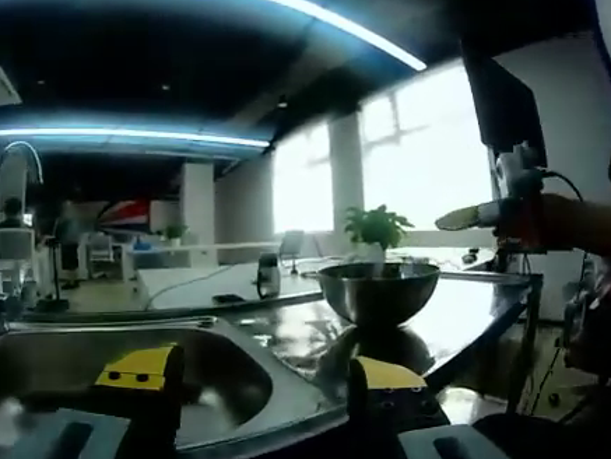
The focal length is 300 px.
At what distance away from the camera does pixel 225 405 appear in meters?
0.39

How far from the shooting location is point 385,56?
8.616 ft

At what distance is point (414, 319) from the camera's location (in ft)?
1.56

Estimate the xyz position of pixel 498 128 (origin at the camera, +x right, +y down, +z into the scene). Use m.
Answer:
(0.612, -0.311, 0.741)

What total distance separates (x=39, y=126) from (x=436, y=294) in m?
4.33

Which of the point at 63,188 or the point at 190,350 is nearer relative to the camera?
the point at 190,350

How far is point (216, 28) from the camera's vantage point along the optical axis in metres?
2.02

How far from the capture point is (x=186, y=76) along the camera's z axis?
2588 mm

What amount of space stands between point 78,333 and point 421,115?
3.05 metres

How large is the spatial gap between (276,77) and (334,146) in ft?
3.73

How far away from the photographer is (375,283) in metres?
0.39

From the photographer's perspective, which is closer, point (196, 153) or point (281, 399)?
point (281, 399)

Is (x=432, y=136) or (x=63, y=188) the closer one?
(x=432, y=136)

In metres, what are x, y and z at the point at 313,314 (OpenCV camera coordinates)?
(0.018, 0.161, 0.553)

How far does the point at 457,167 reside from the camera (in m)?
2.40

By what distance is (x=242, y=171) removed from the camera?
481.3 cm

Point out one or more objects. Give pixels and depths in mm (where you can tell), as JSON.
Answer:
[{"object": "sink", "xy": [92, 384]}, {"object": "steel counter", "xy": [470, 307], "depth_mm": 498}, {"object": "steel bowl", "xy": [379, 290], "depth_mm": 389}]

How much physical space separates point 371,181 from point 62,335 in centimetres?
317.4
